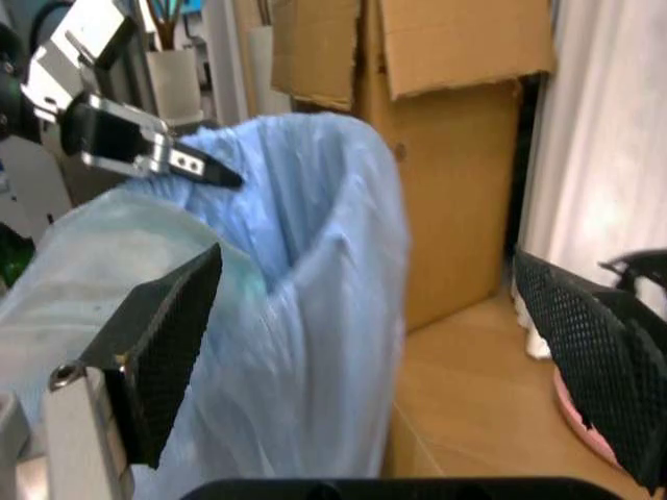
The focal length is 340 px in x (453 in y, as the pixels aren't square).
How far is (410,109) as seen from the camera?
606 mm

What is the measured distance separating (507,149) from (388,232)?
66.0 centimetres

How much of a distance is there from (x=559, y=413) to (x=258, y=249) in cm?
56.5

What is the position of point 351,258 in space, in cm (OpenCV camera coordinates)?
(0.9, 0.2, 14.1)

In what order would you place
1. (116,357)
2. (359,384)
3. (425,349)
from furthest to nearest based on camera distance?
(425,349)
(359,384)
(116,357)

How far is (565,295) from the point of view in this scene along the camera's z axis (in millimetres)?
92

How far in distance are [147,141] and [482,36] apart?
53.9cm

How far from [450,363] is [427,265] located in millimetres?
157

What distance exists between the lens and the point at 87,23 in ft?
0.80

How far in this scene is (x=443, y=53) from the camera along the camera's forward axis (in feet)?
1.78

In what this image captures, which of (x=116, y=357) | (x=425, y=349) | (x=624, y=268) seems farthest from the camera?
(x=425, y=349)

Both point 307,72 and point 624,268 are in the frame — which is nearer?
point 624,268

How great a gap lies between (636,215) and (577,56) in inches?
8.50

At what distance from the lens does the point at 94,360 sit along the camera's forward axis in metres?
0.07

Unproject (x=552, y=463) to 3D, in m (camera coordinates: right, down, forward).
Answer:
(0.342, 0.241, 0.514)

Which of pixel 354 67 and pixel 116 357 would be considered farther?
pixel 354 67

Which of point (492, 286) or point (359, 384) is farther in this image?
point (492, 286)

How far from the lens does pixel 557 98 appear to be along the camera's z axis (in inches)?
23.68

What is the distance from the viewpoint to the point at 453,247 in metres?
0.73

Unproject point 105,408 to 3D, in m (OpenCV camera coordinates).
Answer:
(-0.044, 0.023, 0.066)

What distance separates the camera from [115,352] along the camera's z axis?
7.2 cm

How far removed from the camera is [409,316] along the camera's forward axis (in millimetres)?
733

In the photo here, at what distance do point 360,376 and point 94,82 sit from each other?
0.854 feet
